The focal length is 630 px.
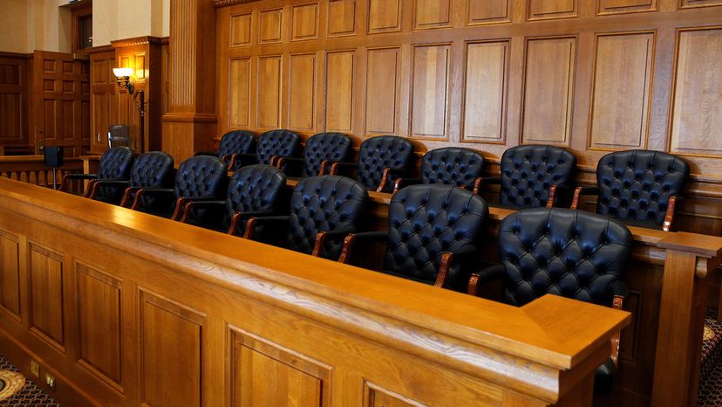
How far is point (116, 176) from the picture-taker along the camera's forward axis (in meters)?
5.35

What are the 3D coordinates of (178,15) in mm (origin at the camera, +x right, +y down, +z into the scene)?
(-2095, -2155, 7184)

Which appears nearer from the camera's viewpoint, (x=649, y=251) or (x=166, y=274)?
(x=166, y=274)

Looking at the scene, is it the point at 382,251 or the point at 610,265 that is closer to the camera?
the point at 610,265

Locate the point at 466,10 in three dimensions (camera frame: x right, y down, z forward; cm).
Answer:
(86, -157, 508)

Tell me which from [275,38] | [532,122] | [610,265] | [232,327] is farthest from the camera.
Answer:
[275,38]

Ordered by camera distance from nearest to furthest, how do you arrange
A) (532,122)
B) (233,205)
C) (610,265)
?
1. (610,265)
2. (233,205)
3. (532,122)

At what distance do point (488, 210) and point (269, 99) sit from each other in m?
4.25

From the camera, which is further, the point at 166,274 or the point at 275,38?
the point at 275,38

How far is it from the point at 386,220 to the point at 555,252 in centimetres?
123

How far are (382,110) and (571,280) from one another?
3523mm

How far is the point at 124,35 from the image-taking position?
8930 millimetres

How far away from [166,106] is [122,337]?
6.81 m

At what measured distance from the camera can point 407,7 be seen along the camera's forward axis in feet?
17.9

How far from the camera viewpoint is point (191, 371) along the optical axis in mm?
1923

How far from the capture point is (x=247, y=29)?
6.91 m

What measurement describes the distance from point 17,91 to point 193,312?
11094mm

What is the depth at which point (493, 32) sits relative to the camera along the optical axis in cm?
495

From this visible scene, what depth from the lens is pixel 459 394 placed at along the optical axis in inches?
49.6

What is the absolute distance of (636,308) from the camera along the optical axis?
256 centimetres

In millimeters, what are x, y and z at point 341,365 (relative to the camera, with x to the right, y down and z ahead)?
(-47, 384, 1485)

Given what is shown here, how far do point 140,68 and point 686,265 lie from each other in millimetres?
7927

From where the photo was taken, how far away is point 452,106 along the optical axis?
5211 mm
